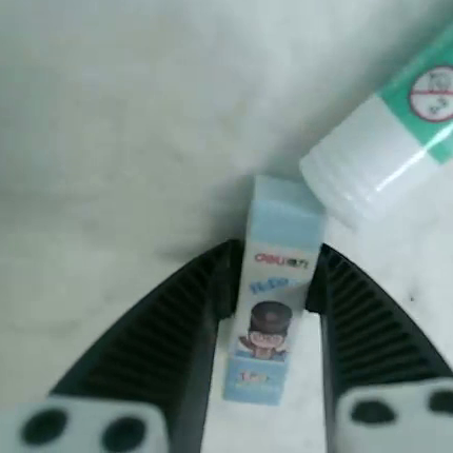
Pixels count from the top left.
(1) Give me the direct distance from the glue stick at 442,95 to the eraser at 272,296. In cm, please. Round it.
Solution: Approximately 7 centimetres.
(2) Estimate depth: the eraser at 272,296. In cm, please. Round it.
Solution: Approximately 13 centimetres.
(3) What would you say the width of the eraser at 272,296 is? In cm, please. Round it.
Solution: Approximately 2 centimetres.
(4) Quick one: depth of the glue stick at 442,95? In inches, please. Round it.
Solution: Approximately 4 inches.
